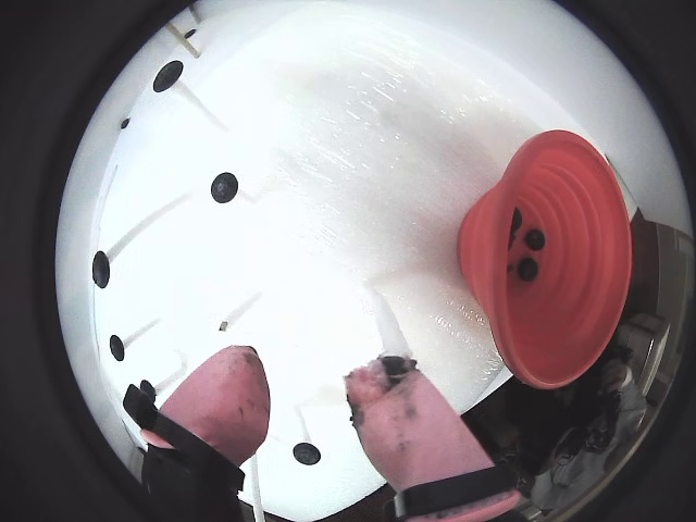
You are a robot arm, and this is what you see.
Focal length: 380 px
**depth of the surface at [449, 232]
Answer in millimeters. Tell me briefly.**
The surface at [449, 232] has a depth from the camera of 163 millimeters.

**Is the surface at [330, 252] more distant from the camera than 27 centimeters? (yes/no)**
no

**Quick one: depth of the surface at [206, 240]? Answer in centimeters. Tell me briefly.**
Measured from the camera, the surface at [206, 240] is 16 centimeters away.

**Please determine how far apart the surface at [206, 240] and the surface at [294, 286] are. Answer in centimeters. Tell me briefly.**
Taking depth into account, the surface at [206, 240] and the surface at [294, 286] are 4 centimeters apart.

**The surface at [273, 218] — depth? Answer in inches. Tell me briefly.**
The surface at [273, 218] lies at roughly 6 inches from the camera.

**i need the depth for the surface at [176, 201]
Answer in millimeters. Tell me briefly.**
The camera sees the surface at [176, 201] at a depth of 157 millimeters.

